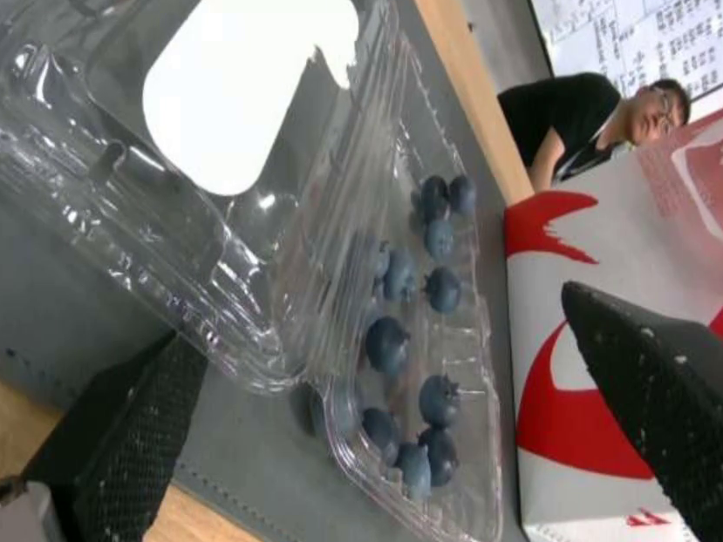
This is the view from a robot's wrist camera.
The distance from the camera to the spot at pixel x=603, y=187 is 42.1 centimetres.
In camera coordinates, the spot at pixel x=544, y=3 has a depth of 231.6 centimetres.
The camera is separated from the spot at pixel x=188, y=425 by 10.3 centimetres.
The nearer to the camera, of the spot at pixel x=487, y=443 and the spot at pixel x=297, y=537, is the spot at pixel x=297, y=537.
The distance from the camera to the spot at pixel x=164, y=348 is 9.3 centimetres.
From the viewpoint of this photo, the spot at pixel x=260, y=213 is 13.6 centimetres away.
